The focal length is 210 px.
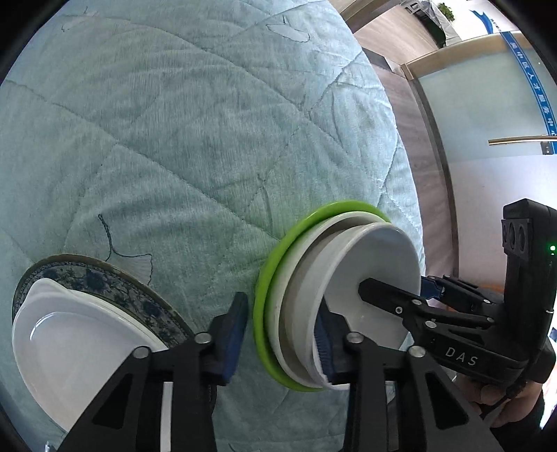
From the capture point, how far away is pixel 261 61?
0.446 ft

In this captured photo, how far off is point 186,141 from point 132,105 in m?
0.054

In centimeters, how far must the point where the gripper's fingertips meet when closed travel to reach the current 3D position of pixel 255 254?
3.5

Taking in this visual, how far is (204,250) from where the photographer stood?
13.3 centimetres

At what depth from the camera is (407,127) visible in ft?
3.413

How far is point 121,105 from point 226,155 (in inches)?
3.60

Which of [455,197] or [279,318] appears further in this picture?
[455,197]

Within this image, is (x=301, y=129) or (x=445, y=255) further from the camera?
(x=445, y=255)

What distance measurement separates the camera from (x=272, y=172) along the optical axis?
0.149 m

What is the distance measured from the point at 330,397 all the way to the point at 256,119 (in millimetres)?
284

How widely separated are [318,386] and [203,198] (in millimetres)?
137

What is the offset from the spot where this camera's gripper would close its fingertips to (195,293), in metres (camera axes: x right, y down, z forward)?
(-0.054, 0.000, 0.001)

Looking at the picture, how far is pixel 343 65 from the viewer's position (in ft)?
0.571

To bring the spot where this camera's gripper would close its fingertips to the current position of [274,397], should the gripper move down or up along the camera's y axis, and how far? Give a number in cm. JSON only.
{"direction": "down", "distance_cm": 11.0}

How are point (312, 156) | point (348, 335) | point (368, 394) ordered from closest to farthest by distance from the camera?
1. point (368, 394)
2. point (348, 335)
3. point (312, 156)

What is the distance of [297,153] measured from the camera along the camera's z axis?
0.513ft

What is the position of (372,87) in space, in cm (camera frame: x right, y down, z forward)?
(11.7, -19.2, 19.4)

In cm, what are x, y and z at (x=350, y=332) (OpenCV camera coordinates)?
(2.9, 3.6, 7.7)

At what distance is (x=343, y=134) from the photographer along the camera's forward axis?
0.574 feet

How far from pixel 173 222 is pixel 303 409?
22.0cm

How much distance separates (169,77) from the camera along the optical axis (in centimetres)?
10.8

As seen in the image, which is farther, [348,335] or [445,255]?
[445,255]

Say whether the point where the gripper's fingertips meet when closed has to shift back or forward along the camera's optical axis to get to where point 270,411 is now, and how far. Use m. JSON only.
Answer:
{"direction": "forward", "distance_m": 0.030}

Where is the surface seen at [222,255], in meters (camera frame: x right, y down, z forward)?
(-0.037, 0.009, 0.138)

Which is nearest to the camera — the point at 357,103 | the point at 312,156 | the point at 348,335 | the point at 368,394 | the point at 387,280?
the point at 368,394

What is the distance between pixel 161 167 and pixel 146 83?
73 mm

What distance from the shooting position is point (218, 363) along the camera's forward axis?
66 millimetres
